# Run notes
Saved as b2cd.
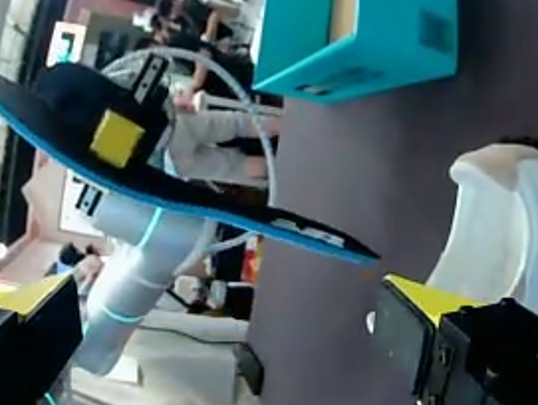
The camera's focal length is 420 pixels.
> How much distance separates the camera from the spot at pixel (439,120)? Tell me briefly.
453 mm from the camera.
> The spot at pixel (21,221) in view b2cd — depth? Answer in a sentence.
It's roughly 6381 mm from the lens.
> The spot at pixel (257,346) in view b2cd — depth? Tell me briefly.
Maybe 953 mm.
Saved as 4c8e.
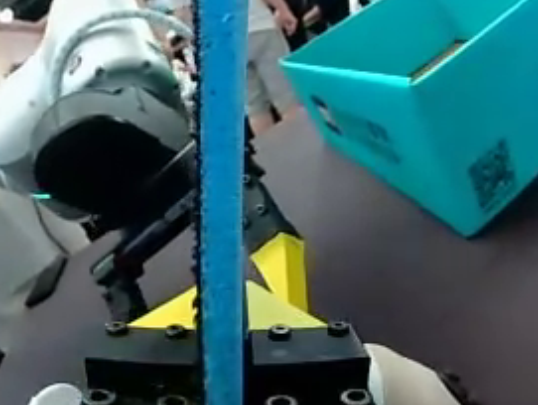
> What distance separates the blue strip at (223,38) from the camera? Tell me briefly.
Around 51 mm.
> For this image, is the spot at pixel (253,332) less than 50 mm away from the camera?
No.
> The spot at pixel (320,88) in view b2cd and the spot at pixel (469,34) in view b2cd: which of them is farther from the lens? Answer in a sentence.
The spot at pixel (320,88) in view b2cd lies farther out.
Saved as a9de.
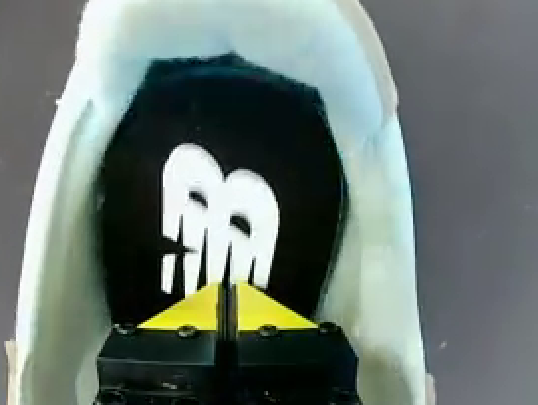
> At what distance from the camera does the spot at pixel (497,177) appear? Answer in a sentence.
That's 174 mm.
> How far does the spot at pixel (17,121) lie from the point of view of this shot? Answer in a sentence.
The spot at pixel (17,121) sits about 157 mm away.
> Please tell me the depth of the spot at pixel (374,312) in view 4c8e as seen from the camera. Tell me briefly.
About 314 mm.
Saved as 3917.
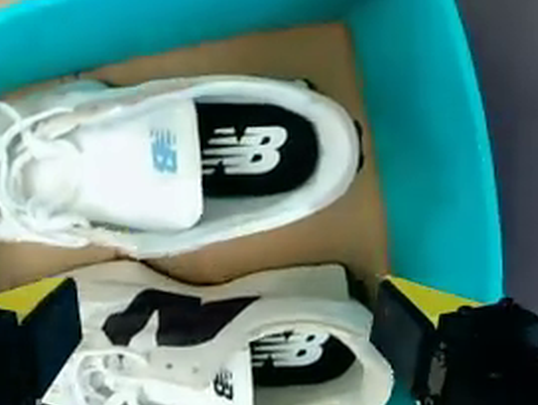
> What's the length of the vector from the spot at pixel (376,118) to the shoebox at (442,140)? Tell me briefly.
About 87 mm.
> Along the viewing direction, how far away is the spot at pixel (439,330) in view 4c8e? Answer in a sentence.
I'd estimate 264 mm.
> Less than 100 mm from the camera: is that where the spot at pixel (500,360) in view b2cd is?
Yes.
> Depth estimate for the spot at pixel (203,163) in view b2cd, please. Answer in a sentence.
Its depth is about 2441 mm.
